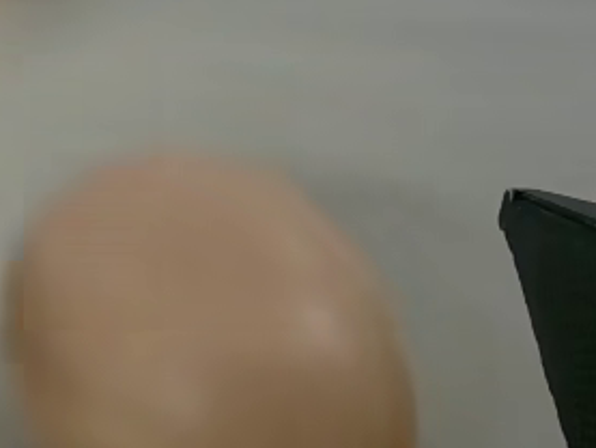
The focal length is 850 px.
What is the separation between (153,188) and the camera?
3.73 inches

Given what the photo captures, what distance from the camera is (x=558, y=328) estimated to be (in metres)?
0.095

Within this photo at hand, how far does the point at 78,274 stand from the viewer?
8.6cm

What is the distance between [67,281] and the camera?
8.6 centimetres

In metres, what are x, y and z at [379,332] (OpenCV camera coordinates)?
(0.008, 0.011, 0.094)

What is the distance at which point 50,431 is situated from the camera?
89 millimetres

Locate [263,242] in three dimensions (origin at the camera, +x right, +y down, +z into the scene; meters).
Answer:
(-0.004, 0.002, 0.092)

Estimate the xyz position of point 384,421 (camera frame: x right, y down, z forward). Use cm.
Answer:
(0.8, 1.9, 8.7)

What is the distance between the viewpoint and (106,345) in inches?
3.27

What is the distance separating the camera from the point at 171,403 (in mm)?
81

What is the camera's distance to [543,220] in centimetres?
10.1

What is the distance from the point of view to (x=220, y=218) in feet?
0.307
